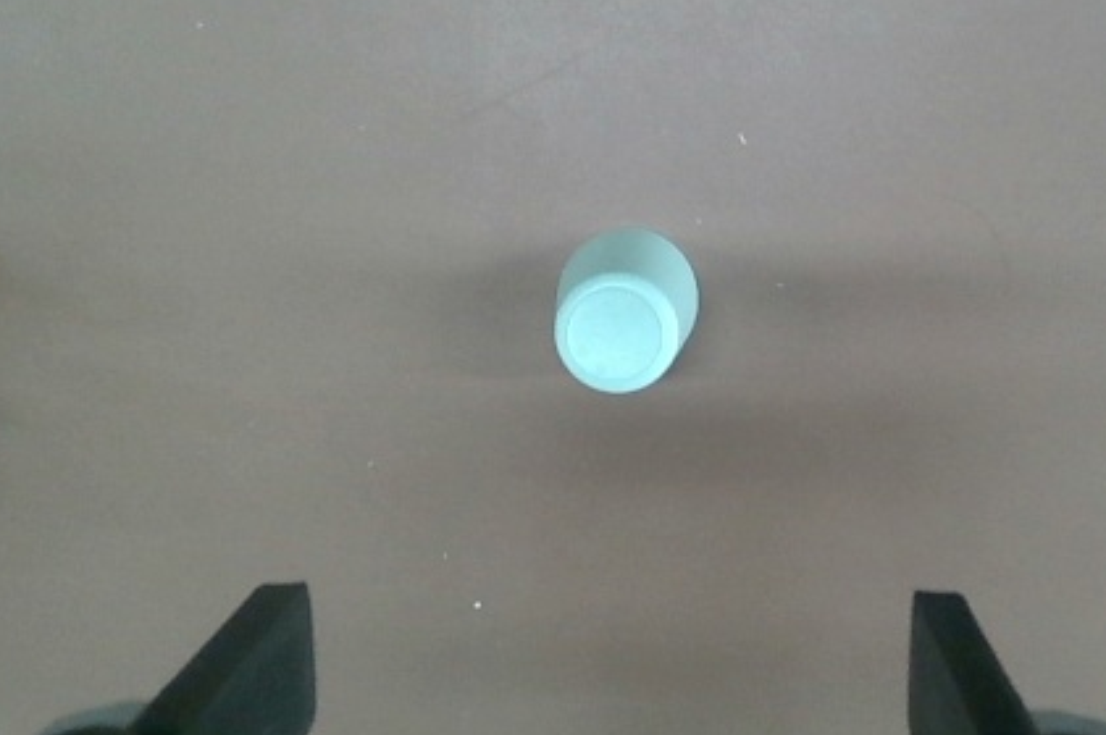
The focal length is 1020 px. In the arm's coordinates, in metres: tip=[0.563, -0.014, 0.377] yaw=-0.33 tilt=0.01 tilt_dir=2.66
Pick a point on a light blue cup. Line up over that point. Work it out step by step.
Light blue cup: at (626, 300)
Going straight down, the gripper lands at: (668, 302)
Error right in the picture ~ -0.019 m
Error up in the picture ~ 0.002 m
Picture right, in the arm's axes = (cos(yaw), sin(yaw)) = (cos(-0.33), sin(-0.33)) = (0.946, -0.324)
Picture up, in the arm's axes = (-sin(yaw), cos(yaw)) = (0.324, 0.946)
Move = error right * picture right + error up * picture up = -0.019 * (0.946, -0.324) + 0.002 * (0.324, 0.946) = (-0.017, 0.008) m
New position = tip + move = (0.563, -0.014) + (-0.017, 0.008) = (0.546, -0.006) m
Length of the move = sqrt((-0.017)**2 + 0.008**2) = 0.019 m
Lined up before the move (within 0.02 m)? 0.019 < 0.02, so yes
